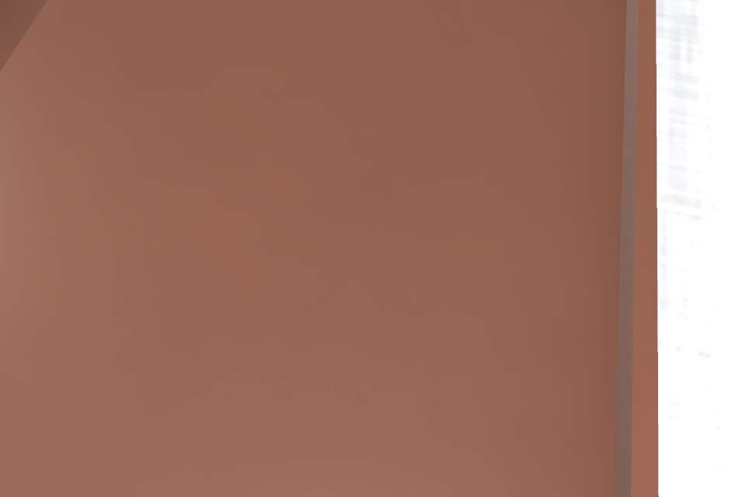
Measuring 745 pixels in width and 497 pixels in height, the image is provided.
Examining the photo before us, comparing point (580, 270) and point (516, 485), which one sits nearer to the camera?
point (516, 485)

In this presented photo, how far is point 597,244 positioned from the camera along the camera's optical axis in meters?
0.253

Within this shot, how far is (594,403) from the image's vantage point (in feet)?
0.730

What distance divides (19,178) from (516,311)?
162 mm

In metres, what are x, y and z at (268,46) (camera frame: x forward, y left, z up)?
(0.296, 0.039, 0.074)

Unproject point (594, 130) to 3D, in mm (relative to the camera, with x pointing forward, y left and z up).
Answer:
(280, -78, 41)

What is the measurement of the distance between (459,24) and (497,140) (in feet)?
0.196

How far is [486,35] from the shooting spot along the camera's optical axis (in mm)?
306

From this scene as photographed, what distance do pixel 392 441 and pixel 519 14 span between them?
0.598ft

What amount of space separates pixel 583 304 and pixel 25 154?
0.185 metres

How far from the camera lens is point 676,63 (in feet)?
1.006

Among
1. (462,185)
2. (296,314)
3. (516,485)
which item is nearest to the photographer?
(516,485)

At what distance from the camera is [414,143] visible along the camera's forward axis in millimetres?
273

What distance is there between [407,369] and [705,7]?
0.209m

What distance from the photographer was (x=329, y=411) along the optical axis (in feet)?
0.712

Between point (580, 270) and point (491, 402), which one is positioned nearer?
point (491, 402)

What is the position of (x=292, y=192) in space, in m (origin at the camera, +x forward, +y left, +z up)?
(0.259, 0.026, 0.018)

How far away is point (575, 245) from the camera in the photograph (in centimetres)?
25.2

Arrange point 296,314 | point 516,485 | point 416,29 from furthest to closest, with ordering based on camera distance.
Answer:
point 416,29, point 296,314, point 516,485

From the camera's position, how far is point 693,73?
0.304 metres

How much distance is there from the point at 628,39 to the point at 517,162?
77 mm

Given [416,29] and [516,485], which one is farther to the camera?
[416,29]

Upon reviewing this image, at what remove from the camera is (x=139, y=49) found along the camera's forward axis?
0.292 m
